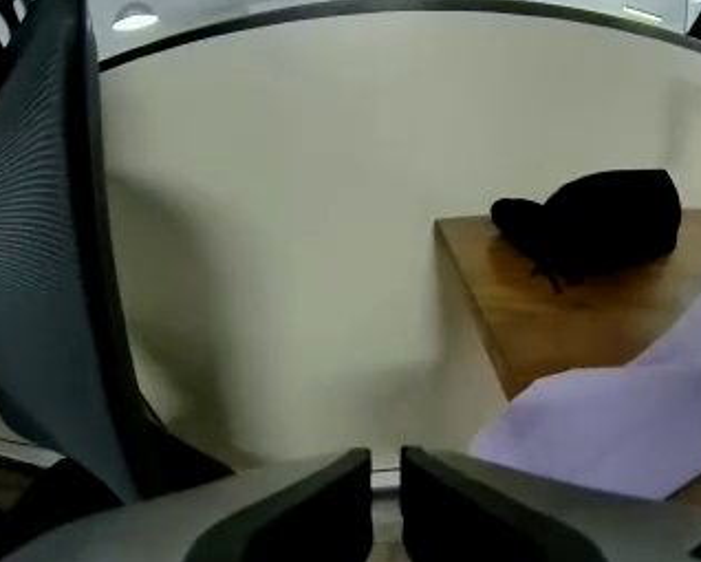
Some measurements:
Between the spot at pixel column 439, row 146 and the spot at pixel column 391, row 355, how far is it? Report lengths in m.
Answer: 0.335 meters.
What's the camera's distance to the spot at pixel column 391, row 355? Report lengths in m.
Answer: 0.542 meters.
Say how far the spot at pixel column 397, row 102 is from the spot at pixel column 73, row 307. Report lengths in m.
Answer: 0.364 meters.
